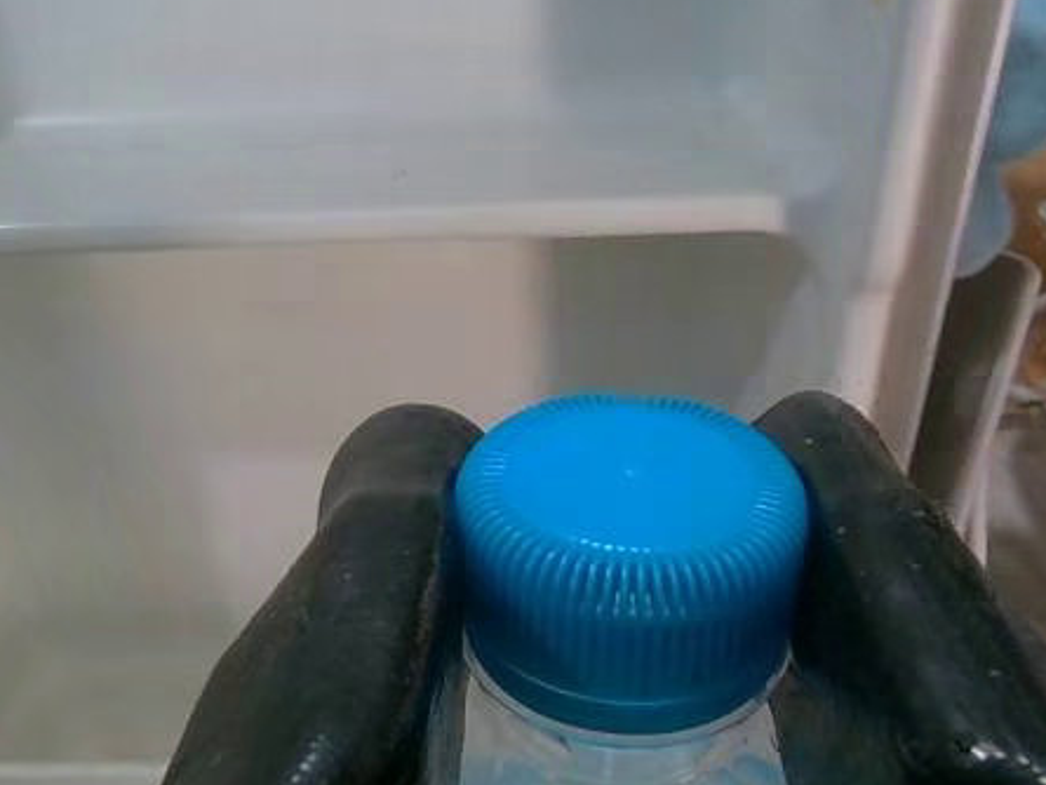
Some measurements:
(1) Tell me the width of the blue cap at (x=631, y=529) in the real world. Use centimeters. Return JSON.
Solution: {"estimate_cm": 2.6}
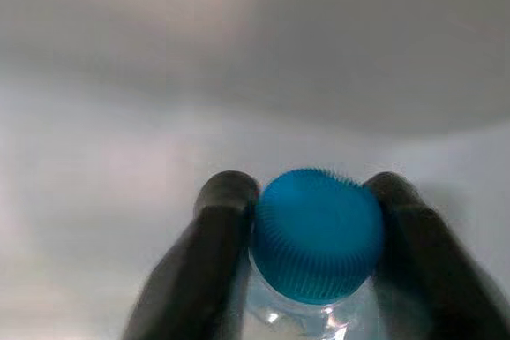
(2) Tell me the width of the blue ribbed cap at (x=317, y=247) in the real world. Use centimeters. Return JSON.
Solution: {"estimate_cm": 2.8}
